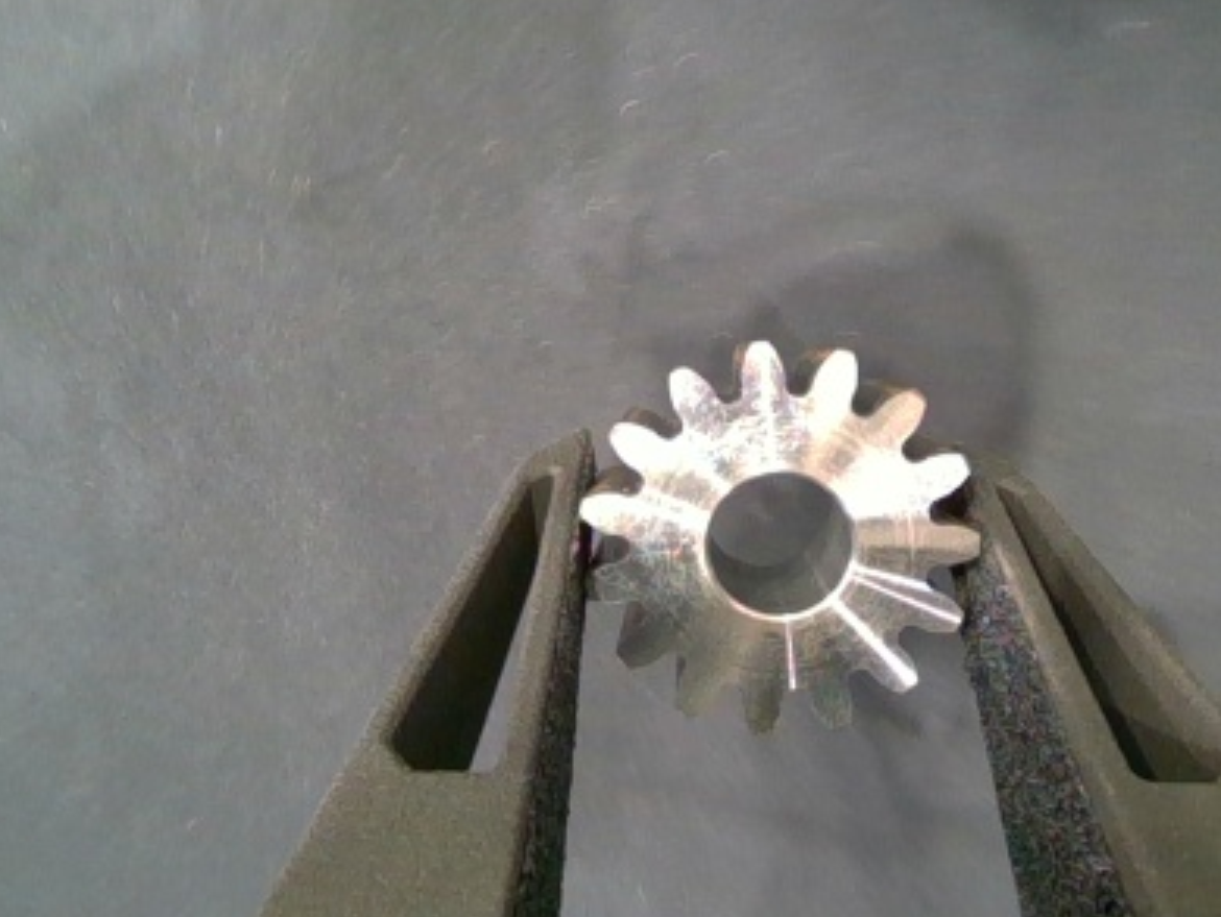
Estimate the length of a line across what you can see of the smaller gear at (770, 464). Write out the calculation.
Actual size ≈ 3.7 cm
Edges: (755, 342), (800, 689)
Apparent size = sqrt((800 - 755)^2 + (689 - 342)^2) = 350 px
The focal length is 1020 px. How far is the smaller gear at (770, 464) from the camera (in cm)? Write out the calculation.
Depth = focal length * actual size / apparent size = 1020 * 3.7 / 350 = 10.8 cm
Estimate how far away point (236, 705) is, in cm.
18.0
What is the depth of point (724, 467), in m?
0.105
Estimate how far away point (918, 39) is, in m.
0.156
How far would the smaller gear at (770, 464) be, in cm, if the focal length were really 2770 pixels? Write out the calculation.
Depth = focal length * actual size / apparent size = 2770 * 3.7 / 350 = 29.3 cm
